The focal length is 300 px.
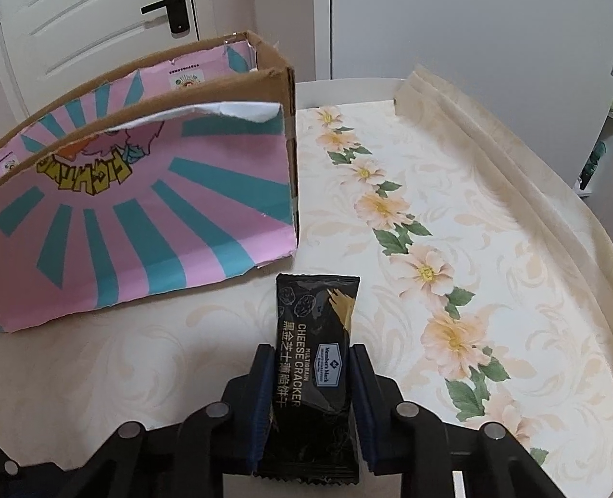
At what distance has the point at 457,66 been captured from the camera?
1.003ft

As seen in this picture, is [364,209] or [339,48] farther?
[339,48]

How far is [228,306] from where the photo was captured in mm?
147

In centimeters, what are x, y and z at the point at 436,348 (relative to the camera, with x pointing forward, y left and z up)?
(12.6, -6.3, -4.7)

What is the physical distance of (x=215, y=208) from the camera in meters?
0.127

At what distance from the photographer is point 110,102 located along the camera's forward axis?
0.197 meters

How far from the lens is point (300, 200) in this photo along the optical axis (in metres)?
0.199

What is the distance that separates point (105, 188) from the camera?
101 mm

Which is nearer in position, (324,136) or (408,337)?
(408,337)

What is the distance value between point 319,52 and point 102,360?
335 mm

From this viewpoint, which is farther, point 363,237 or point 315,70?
point 315,70

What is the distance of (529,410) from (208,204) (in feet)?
0.598

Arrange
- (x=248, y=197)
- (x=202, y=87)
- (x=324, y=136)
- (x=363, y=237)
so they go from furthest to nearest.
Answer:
(x=324, y=136)
(x=363, y=237)
(x=248, y=197)
(x=202, y=87)

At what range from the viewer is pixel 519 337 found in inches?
4.88

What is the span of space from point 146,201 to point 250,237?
0.054m

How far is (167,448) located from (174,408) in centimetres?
6.0

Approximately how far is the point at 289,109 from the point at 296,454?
0.429 ft

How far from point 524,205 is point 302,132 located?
20.1cm

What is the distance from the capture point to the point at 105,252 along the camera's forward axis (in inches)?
4.88

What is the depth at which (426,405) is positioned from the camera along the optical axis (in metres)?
0.108

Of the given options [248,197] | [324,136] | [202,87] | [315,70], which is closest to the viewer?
[202,87]

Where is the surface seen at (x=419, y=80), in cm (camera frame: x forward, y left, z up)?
(24.8, -11.1, 17.4)

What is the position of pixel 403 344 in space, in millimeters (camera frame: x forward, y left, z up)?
(129, -46, -44)
